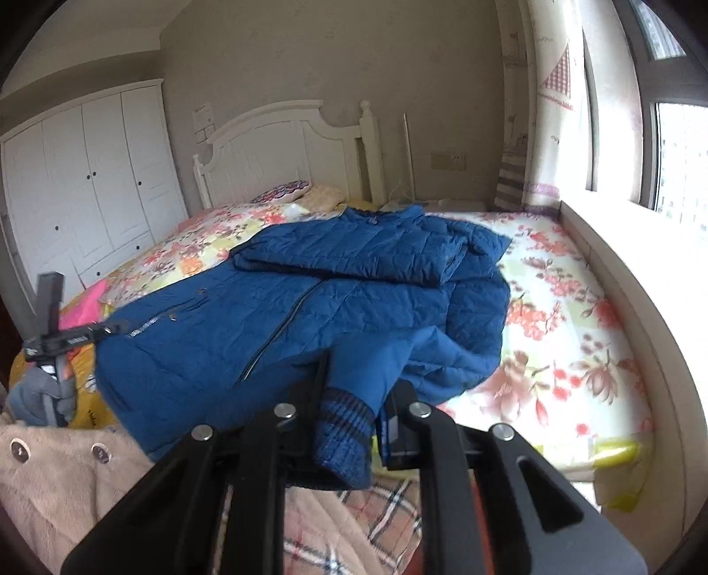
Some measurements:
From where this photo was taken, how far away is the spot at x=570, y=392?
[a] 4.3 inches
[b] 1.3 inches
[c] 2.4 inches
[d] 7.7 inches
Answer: [d] 7.7 inches
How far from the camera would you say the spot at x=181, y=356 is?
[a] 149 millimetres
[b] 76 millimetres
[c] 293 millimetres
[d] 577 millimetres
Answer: [c] 293 millimetres
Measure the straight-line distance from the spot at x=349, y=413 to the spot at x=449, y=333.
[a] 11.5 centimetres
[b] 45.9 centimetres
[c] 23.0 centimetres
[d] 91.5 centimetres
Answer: [c] 23.0 centimetres
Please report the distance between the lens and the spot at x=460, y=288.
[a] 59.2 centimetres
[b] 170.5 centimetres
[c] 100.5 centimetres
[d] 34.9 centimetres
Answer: [d] 34.9 centimetres
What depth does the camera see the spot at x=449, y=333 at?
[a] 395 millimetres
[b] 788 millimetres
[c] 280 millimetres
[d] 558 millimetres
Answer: [c] 280 millimetres
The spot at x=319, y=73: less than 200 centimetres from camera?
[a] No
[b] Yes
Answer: [b] Yes
